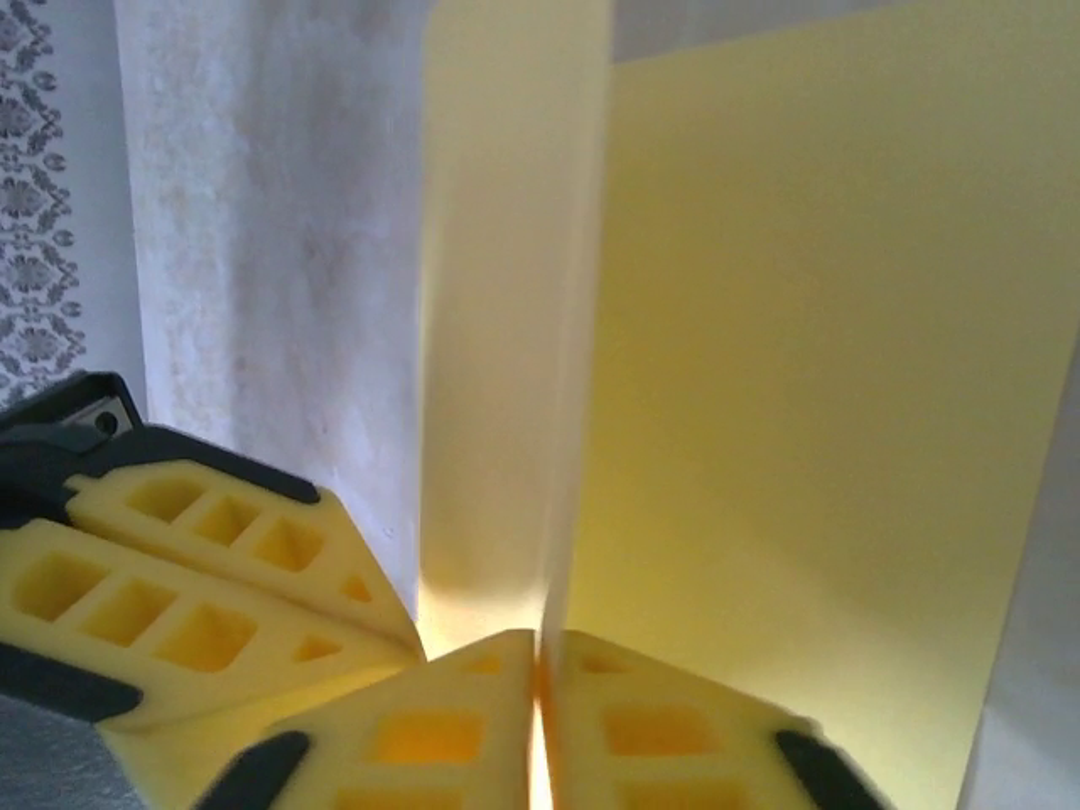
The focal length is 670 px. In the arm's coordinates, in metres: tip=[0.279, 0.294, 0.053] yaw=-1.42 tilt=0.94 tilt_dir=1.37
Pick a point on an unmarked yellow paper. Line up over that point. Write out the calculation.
Unmarked yellow paper: at (841, 274)
Where the gripper would land: (729, 583)
Offset right in the picture ≈ 0.016 m
Offset up in the picture ≈ 0.054 m
Picture right, in the arm's axes = (cos(yaw), sin(yaw)) = (cos(-1.42), sin(-1.42)) = (0.150, -0.989)
Picture up, in the arm's axes = (-sin(yaw), cos(yaw)) = (0.989, 0.150)
Move = offset right × picture right + offset up × picture up = 0.016 × (0.150, -0.989) + 0.054 × (0.989, 0.150) = (0.056, -0.008) m
Target = tip + move = (0.279, 0.294) + (0.056, -0.008) = (0.335, 0.286) m
Distance to move = √(0.056² + (-0.008)²) = 0.057 m
Lined up before moving (within 0.02 m)? 0.057 ≥ 0.02, so no
